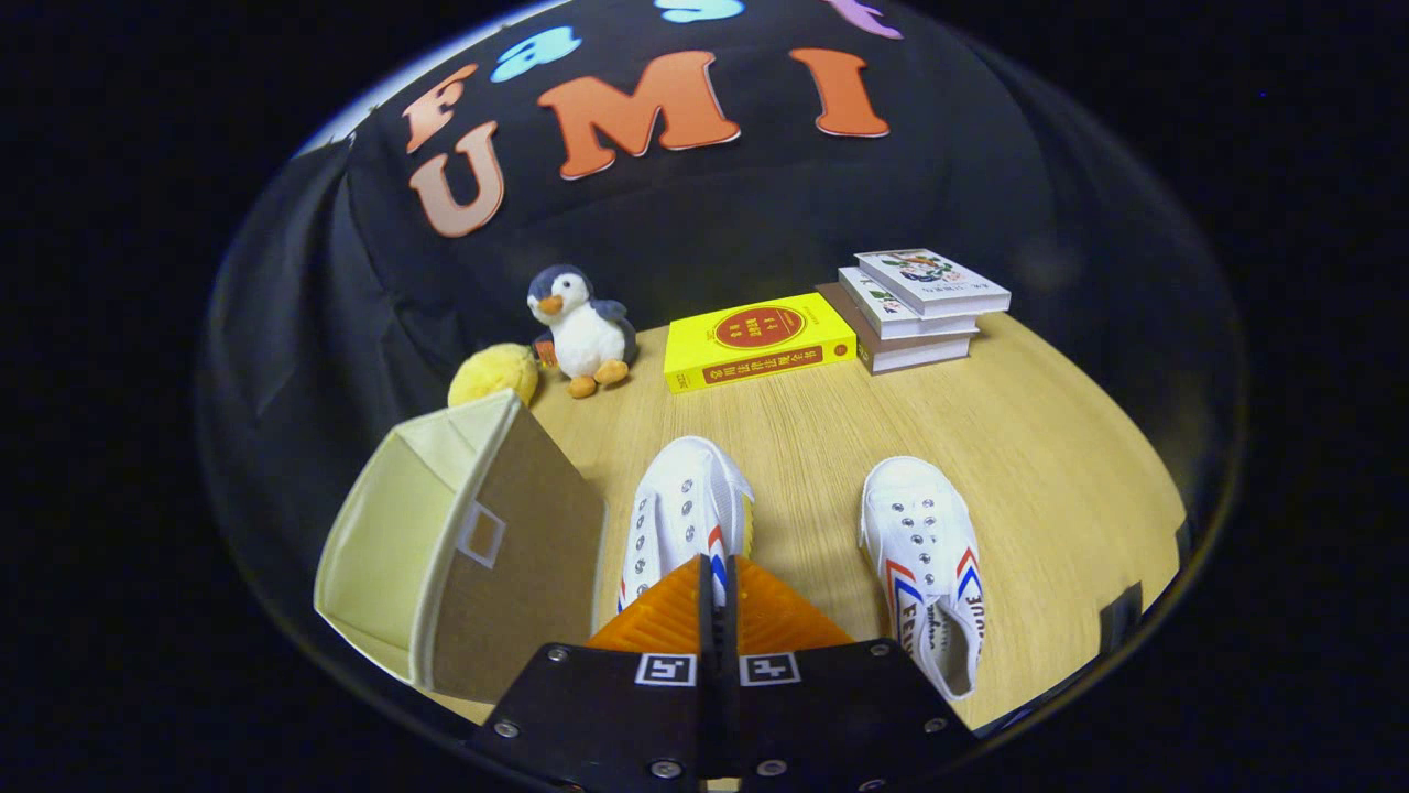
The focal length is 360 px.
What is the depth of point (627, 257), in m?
0.696
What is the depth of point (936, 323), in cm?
40.6
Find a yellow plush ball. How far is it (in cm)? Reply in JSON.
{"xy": [494, 372], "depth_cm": 50.3}
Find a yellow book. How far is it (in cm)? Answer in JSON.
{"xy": [760, 341], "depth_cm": 49.7}
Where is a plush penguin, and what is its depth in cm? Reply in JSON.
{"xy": [578, 330], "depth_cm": 52.1}
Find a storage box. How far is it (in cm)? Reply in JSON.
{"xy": [484, 551], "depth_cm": 17.0}
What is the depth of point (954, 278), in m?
0.429
